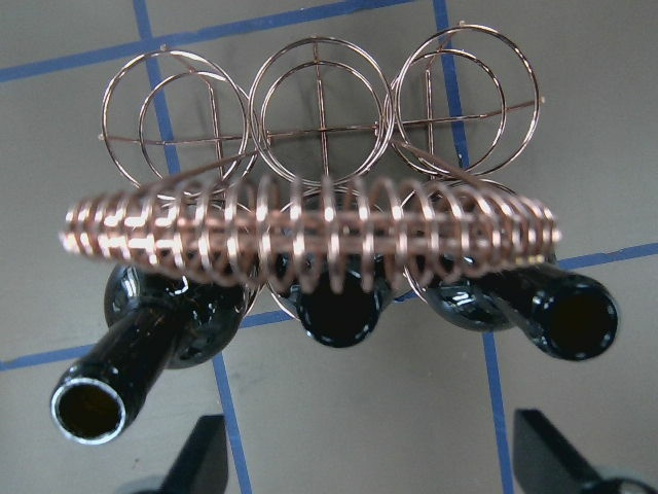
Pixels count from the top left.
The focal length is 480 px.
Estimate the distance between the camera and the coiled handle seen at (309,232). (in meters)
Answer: 0.146 m.
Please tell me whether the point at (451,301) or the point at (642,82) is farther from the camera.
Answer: The point at (642,82).
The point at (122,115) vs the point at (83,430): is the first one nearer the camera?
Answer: No.
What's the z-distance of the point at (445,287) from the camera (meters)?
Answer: 0.250 m.
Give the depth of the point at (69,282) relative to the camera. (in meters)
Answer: 0.408 m.
